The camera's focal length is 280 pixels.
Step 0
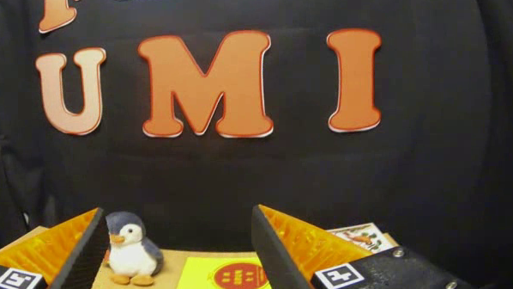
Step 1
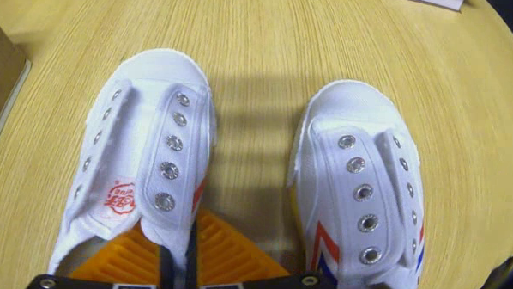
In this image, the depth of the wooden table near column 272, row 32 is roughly 246 mm.
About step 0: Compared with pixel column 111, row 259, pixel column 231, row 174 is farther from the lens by 232 mm.
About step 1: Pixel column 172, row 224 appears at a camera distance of 119 mm.
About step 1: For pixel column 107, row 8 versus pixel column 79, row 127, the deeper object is pixel column 107, row 8.
